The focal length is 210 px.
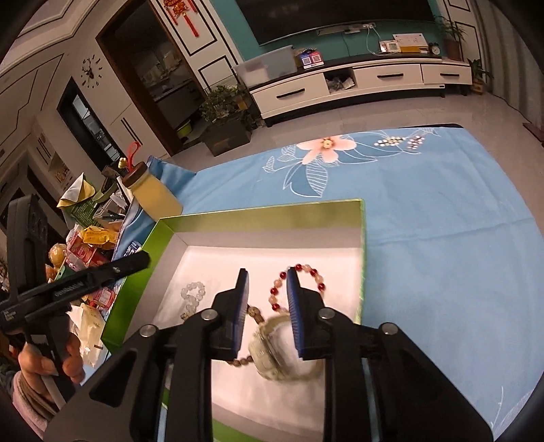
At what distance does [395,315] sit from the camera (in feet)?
0.493

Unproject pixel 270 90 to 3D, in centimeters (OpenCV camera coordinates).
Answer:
(1.3, -102.7, 142.7)

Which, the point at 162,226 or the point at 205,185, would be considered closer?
the point at 162,226

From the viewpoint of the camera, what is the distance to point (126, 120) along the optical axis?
6.649 ft

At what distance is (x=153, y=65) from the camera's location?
105.38 inches

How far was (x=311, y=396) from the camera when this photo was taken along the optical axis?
13.0 cm

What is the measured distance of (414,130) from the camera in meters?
0.299

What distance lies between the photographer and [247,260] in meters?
0.262

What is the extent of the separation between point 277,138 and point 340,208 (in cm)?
148.0

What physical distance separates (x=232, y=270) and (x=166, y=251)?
114 mm

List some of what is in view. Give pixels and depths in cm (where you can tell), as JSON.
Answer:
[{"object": "clear bead bracelet", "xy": [193, 295]}, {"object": "brown lid", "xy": [135, 175], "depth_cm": 33.0}, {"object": "pale watch", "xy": [269, 353], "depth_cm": 14.0}, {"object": "white floor", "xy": [226, 263], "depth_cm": 27.2}, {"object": "brown bead bracelet", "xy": [256, 314]}]

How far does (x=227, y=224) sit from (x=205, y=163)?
1.688m

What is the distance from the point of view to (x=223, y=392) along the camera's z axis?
0.156m

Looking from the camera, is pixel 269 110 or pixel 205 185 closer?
pixel 205 185

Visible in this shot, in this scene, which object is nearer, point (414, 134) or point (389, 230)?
point (389, 230)

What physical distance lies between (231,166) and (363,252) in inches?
14.72

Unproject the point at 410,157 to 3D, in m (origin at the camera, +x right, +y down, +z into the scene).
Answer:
(0.222, -0.099, 0.263)

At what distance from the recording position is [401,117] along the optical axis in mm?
1120
